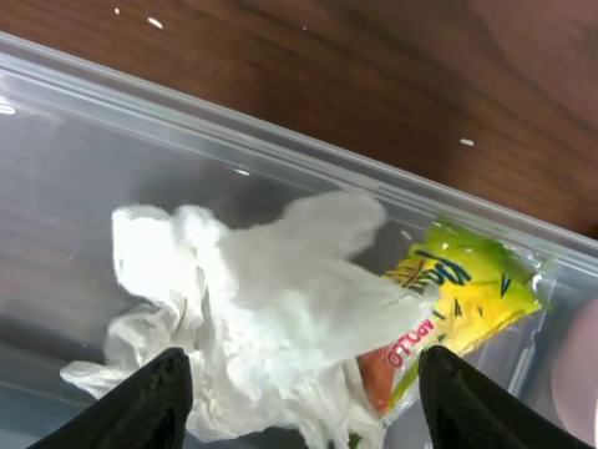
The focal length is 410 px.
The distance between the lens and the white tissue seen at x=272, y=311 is 14.8 centimetres.
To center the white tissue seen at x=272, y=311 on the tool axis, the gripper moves 1.0 centimetres left and 2.1 centimetres down.
